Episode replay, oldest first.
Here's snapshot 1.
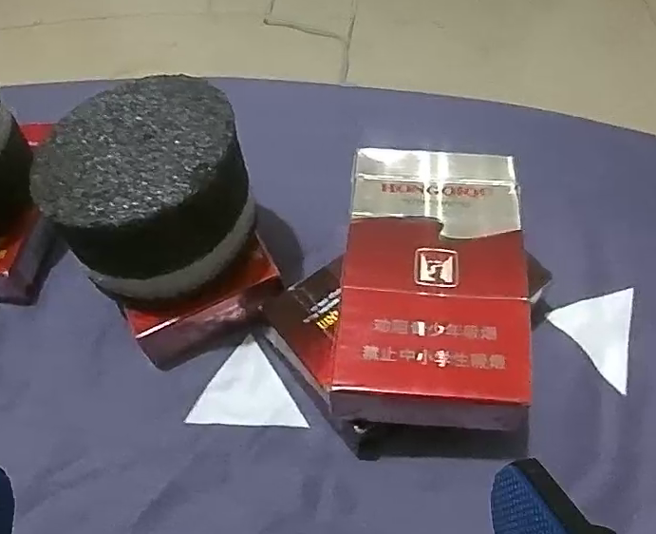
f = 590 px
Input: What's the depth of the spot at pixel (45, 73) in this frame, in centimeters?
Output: 119.0 cm
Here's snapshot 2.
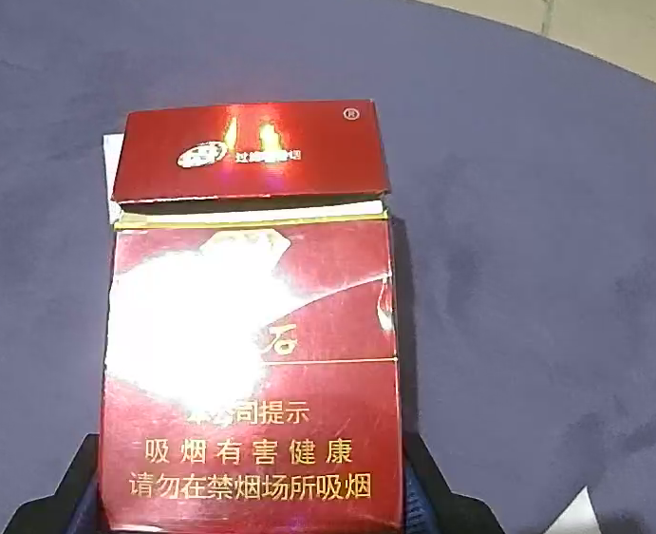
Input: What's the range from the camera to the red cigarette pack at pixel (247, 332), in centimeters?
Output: 11.1 cm
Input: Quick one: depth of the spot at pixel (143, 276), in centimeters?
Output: 11.5 cm
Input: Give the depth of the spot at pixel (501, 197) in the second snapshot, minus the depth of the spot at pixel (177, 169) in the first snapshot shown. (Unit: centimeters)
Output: 3.2 cm
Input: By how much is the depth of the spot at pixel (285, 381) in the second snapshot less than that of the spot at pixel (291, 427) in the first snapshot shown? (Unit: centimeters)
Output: 8.1 cm
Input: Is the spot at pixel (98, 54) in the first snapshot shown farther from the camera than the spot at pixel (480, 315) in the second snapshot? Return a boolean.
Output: true
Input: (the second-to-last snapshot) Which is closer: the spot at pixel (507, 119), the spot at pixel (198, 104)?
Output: the spot at pixel (198, 104)
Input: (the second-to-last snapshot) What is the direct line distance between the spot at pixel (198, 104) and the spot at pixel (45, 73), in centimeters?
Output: 124.3 cm
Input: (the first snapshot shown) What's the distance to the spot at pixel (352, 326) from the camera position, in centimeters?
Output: 15.6 cm
